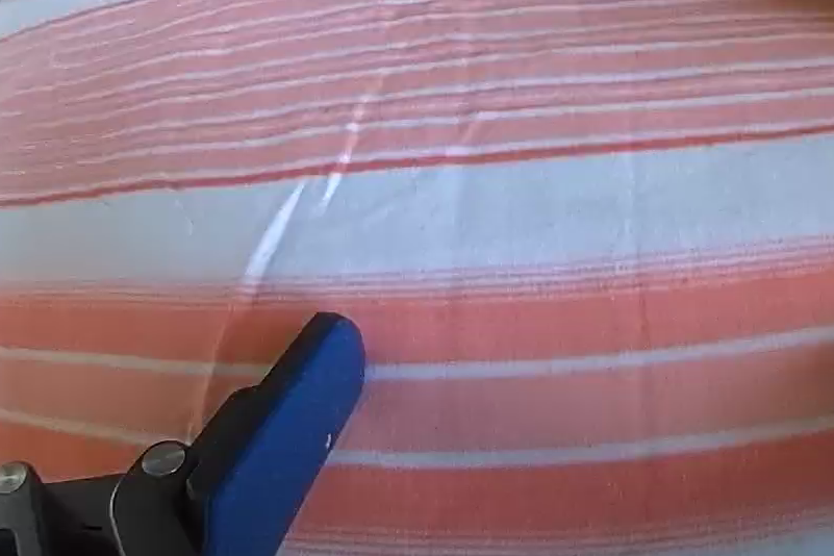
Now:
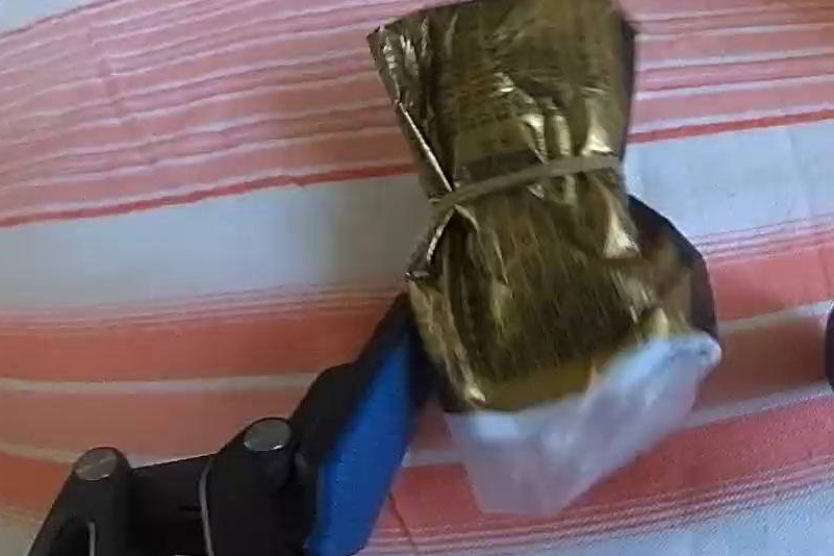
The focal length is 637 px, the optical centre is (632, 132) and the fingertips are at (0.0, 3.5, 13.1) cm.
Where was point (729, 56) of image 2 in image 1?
[602, 75]
